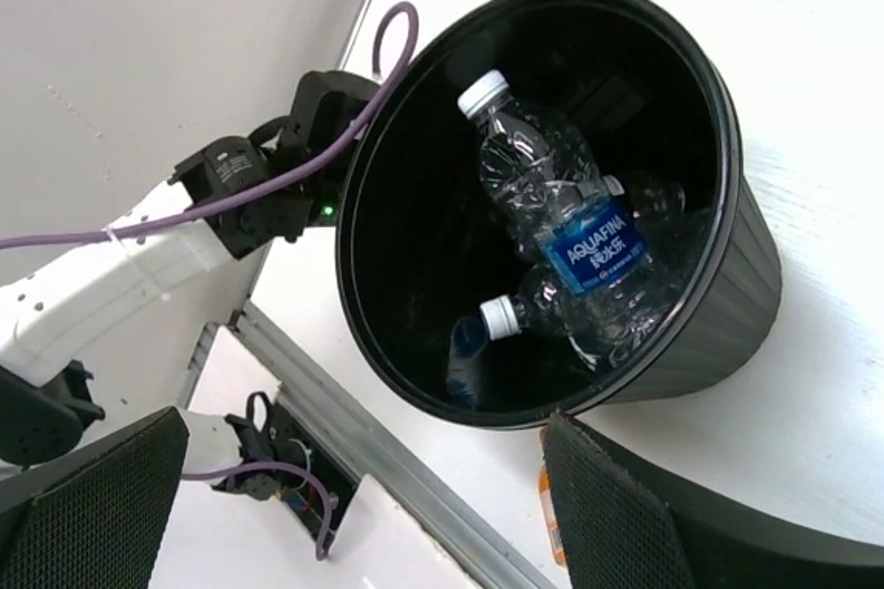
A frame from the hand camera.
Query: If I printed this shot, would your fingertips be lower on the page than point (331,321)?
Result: Yes.
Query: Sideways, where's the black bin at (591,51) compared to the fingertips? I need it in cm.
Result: About 11.9 cm to the right, I think.
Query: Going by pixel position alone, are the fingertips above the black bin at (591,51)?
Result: No.
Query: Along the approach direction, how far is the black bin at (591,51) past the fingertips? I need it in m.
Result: About 0.265 m.
